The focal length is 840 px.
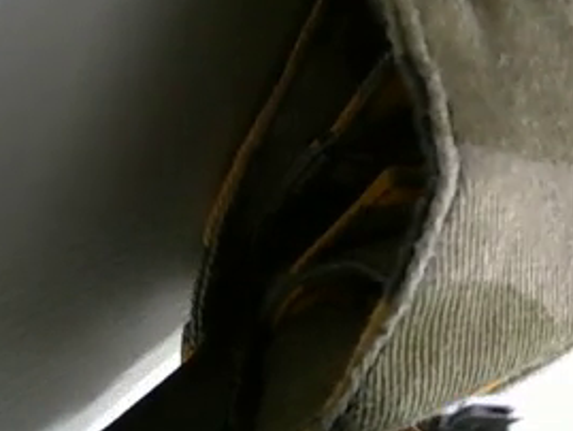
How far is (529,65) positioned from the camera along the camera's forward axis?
11.6 centimetres

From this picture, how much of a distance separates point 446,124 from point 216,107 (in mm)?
40

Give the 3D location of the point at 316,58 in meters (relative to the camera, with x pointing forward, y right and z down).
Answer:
(0.134, 0.005, -0.025)

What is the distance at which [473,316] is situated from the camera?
0.103 metres

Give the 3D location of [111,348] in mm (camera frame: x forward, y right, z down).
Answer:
(137, -28, 22)

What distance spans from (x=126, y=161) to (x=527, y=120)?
53 millimetres

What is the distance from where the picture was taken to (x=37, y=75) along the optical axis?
81mm

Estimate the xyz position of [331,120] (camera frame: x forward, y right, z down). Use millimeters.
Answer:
(129, 7, -15)

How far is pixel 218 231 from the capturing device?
0.424ft

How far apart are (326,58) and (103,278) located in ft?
0.160

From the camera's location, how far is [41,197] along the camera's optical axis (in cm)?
9.4

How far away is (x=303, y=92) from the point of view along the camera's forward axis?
0.133m

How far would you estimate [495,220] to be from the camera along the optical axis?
104 millimetres

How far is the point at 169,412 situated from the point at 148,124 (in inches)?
1.46

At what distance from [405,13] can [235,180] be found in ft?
0.143

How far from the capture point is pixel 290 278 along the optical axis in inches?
4.64

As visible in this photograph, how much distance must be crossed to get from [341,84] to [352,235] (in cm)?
2.9

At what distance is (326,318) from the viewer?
111mm
